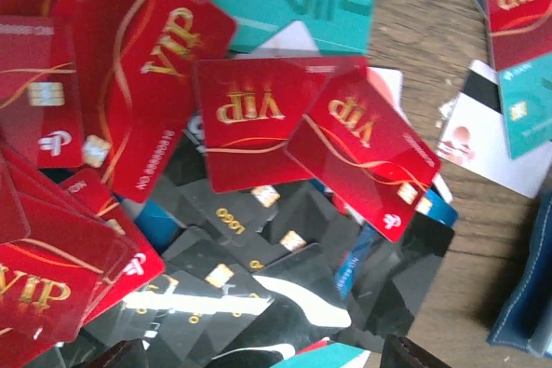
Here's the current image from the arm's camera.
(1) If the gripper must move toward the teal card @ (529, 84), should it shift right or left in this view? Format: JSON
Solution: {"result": "right"}
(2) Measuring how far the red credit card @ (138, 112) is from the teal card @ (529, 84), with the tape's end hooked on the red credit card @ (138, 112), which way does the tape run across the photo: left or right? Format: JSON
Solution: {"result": "right"}
